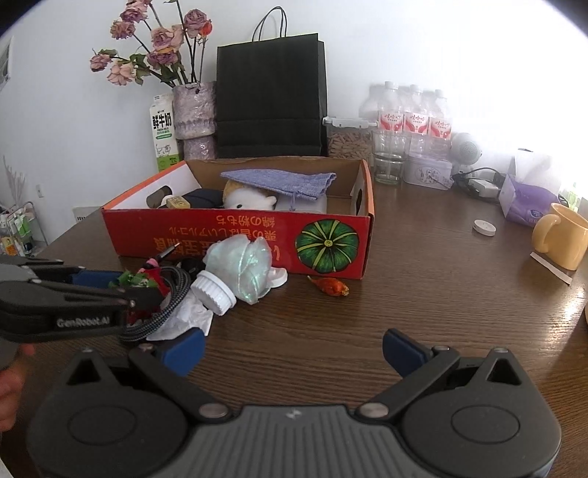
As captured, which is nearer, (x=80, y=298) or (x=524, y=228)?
(x=80, y=298)

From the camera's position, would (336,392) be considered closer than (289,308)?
Yes

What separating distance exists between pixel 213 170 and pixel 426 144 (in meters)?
0.480

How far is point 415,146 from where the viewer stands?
1.788 ft

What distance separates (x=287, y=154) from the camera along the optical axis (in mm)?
589

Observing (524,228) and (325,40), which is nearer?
(524,228)

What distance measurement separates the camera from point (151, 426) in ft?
0.146

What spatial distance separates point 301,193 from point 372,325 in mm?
184

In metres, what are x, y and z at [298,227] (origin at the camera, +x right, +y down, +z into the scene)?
(0.003, -0.034, 0.247)

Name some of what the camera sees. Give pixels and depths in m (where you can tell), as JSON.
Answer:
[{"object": "black paper bag", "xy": [272, 96], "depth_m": 0.523}, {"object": "purple tissue pack", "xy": [529, 202]}, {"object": "white disc", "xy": [484, 227], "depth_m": 0.353}, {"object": "small orange toy", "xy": [329, 284], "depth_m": 0.252}, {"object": "milk carton", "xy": [163, 131], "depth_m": 0.629}, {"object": "box", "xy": [245, 221], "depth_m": 0.253}]

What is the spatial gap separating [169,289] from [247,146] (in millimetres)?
485

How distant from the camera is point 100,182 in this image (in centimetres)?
89.9

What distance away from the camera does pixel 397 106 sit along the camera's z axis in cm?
53.6

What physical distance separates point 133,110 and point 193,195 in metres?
0.656

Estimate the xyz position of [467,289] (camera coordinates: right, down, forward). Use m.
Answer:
(0.186, 0.026, 0.252)

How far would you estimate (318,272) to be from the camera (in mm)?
275

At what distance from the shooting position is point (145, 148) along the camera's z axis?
0.774 metres

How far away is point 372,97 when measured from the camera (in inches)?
22.21
